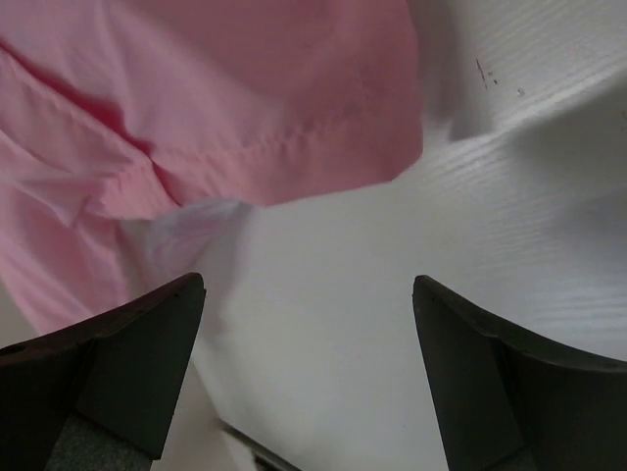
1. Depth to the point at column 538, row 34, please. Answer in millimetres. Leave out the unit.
141
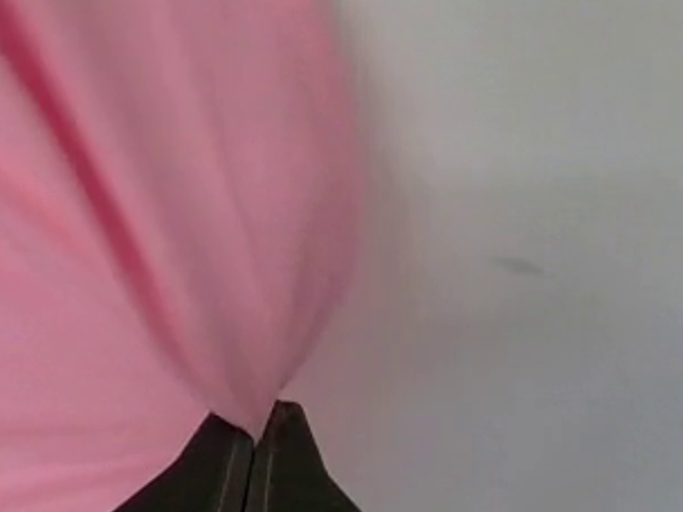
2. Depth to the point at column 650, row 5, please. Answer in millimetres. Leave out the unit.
347
